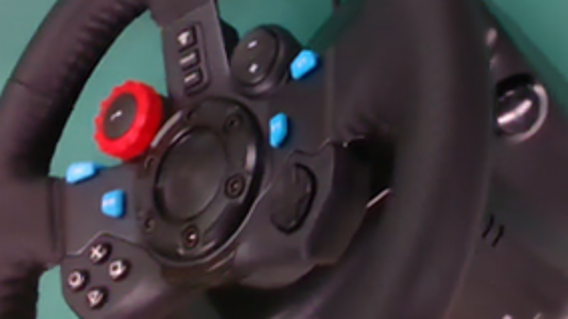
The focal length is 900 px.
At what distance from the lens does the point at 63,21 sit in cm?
39.5

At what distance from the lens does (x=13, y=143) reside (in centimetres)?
38.7

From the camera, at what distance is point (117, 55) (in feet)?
1.795

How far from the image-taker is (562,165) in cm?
41.3
